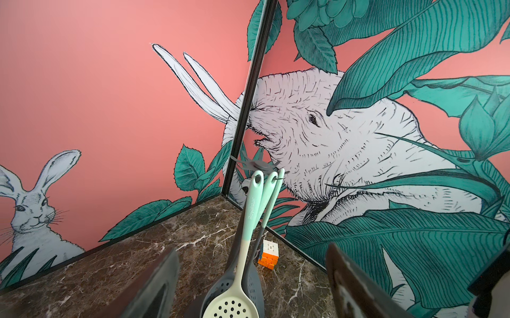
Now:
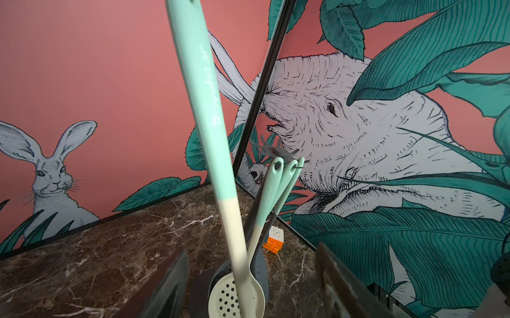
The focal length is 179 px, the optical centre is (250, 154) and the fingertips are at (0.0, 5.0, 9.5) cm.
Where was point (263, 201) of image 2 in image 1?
[247, 215]
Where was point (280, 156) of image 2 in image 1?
[261, 169]
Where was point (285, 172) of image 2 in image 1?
[266, 185]
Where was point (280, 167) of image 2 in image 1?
[260, 180]
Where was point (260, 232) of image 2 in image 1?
[247, 246]
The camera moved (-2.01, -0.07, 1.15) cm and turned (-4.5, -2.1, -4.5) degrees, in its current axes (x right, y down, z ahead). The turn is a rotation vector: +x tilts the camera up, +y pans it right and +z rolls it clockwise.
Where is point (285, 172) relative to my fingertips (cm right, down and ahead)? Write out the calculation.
Match in image 1: (266, 185)
Lens distortion: small
Corrected for the turn = (266, 185) rotated by (4.5, 2.1, 4.5) degrees = (271, 172)
Shift in x = 271 - 285 = -14 px
Pixels from centre = 271 - 250 = 21 px
Depth = (focal length · move right - pixels from centre · move ahead) / shift = (179 · (-2.01) - 21 · 1.15) / (-14) = (-359.79 - 24.15) / (-14) = -383.94 / (-14) = 27.4 cm
Right of the camera ≈ 5.4 cm
Down from the camera ≈ 2.6 cm
Offset = (right, down, depth) - fingertips = (5.4, 2.6, 27.4) - (0.0, 5.0, 9.5) = (5.4, -2.4, 17.9) cm
Between the fingers? no
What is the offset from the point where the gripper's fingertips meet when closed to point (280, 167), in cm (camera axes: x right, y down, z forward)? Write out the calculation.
Match in image 1: (260, 180)
Lens distortion: small
Corrected for the turn = (260, 180) rotated by (4.5, 2.1, 4.5) degrees = (265, 167)
Shift in x = 265 - 280 = -15 px
Pixels from centre = 265 - 250 = 15 px
Depth = (focal length · move right - pixels from centre · move ahead) / shift = (179 · (-2.01) - 15 · 1.15) / (-15) = (-359.79 - 17.25) / (-15) = -377.04 / (-15) = 25.1 cm
Right of the camera = (x - centre x) · depth / focal length = (280 - 250) · 25.1 / 179 = 4.2 cm
Down from the camera = (y - centre y) · depth / focal length = (167 - 154) · 25.1 / 179 = 1.8 cm
Offset = (right, down, depth) - fingertips = (4.2, 1.8, 25.1) - (0.0, 5.0, 9.5) = (4.2, -3.2, 15.6) cm
Between the fingers? no
